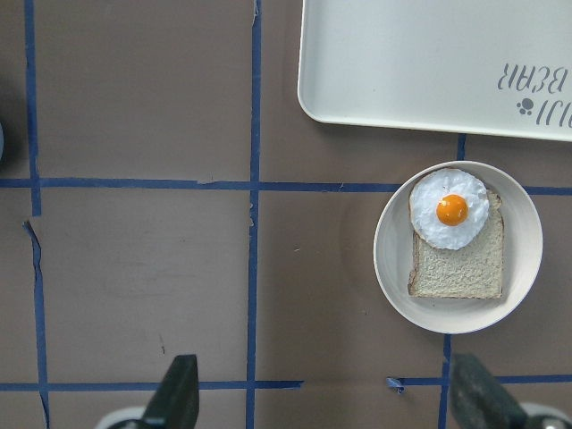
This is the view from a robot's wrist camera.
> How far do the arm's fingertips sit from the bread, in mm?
374 millimetres.
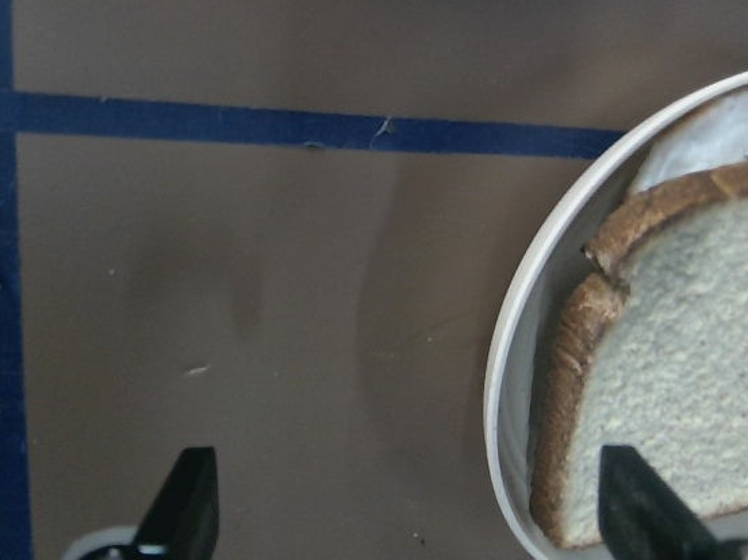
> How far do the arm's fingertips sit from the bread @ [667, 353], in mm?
91 millimetres.
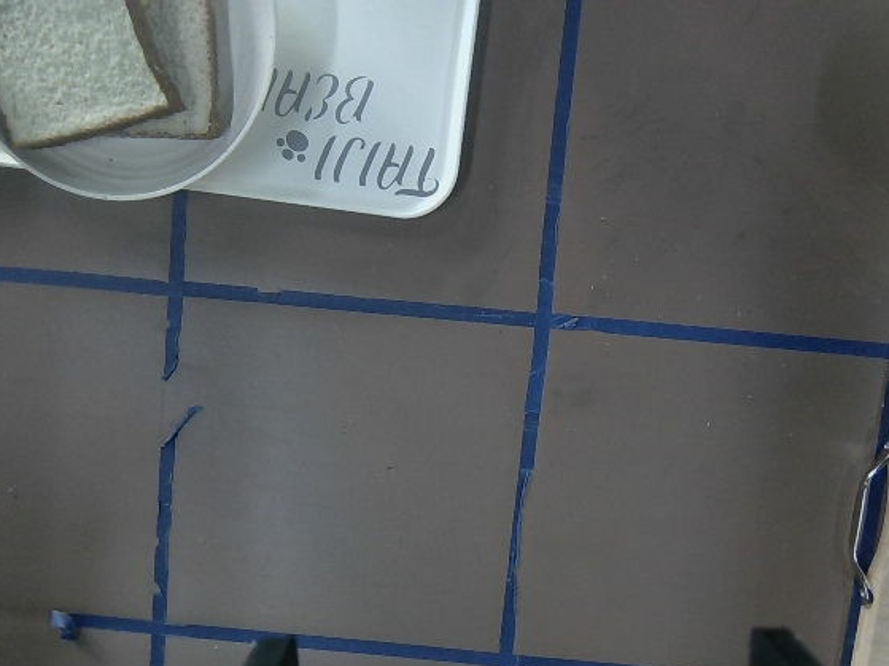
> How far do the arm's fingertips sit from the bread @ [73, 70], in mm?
441 millimetres.
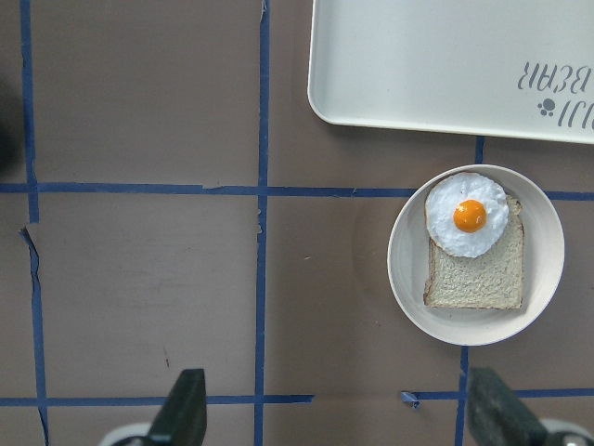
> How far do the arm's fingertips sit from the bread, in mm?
370 millimetres.
